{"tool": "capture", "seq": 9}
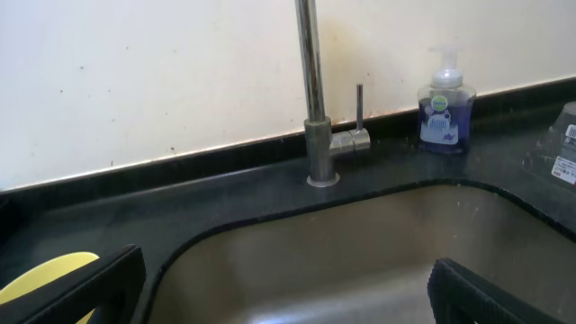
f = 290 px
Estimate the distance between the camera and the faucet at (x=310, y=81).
296 mm
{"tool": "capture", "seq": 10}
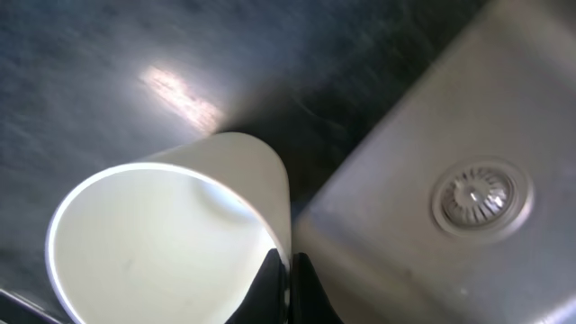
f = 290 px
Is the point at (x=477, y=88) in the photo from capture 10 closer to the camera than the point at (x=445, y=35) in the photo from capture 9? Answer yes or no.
yes
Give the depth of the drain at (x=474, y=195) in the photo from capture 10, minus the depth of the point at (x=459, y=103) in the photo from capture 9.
-165 mm
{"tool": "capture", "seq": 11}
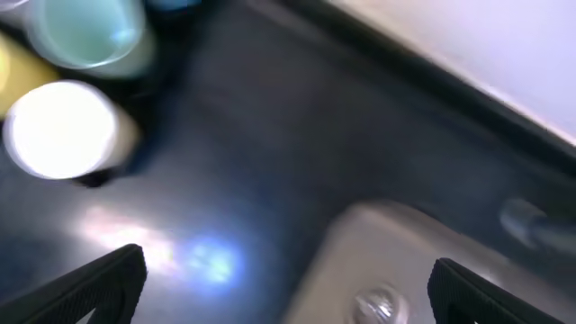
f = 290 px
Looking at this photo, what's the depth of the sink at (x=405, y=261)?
310 mm
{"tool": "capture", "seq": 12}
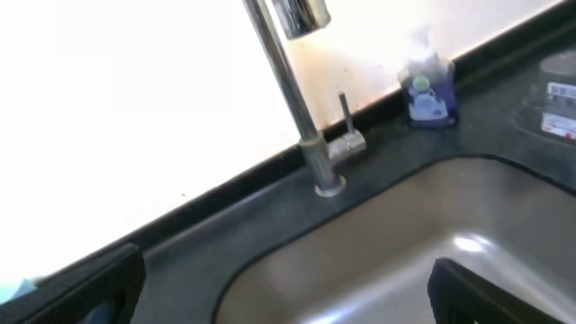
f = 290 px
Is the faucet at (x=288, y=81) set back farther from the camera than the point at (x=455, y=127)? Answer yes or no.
no
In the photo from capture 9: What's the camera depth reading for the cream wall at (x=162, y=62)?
329 mm
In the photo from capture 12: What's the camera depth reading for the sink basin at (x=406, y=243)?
346 mm
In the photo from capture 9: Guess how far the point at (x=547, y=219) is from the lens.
248 mm
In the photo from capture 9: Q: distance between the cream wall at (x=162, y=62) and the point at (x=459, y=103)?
334 mm
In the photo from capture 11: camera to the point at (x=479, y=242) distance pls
313 mm
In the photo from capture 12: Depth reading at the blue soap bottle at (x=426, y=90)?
339 mm
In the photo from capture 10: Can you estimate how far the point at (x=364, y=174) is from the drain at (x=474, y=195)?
61 mm
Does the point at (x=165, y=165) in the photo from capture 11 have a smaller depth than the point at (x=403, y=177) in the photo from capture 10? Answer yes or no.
no
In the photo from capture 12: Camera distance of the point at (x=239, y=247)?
343 mm
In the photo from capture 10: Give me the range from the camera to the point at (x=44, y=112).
165 mm
